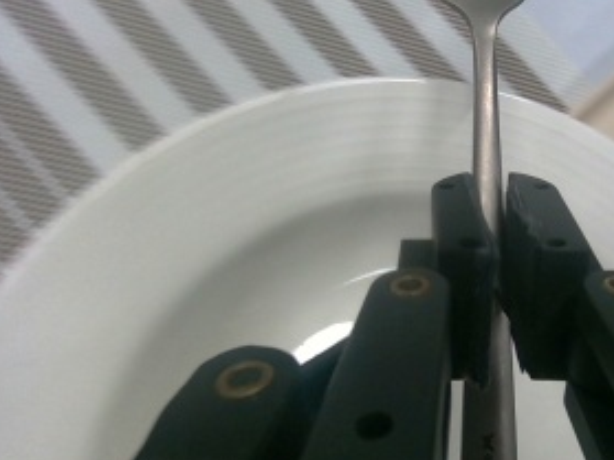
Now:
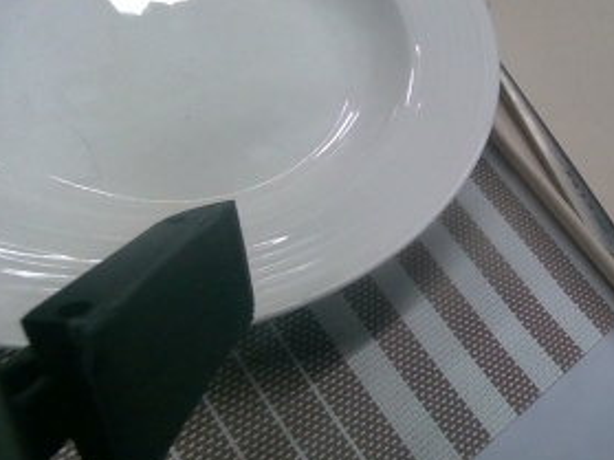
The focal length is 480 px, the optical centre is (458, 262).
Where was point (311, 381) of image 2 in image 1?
out of view
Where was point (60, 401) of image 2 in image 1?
on the gripper
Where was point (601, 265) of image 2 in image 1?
out of view
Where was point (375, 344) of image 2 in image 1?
out of view
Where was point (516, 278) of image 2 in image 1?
out of view
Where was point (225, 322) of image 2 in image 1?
on the gripper
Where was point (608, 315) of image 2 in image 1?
out of view
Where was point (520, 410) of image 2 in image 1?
out of view
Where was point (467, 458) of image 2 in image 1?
out of view
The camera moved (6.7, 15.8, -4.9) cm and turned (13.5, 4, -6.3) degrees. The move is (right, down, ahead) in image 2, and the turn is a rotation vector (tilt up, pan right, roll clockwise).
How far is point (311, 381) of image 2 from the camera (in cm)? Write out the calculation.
In image 1: out of view, so can't triangulate
Depth by eye ≈ 14.0 cm
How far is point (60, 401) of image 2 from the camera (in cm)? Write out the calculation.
In image 1: it moves with the camera, so can't triangulate
Depth by eye ≈ 5.5 cm
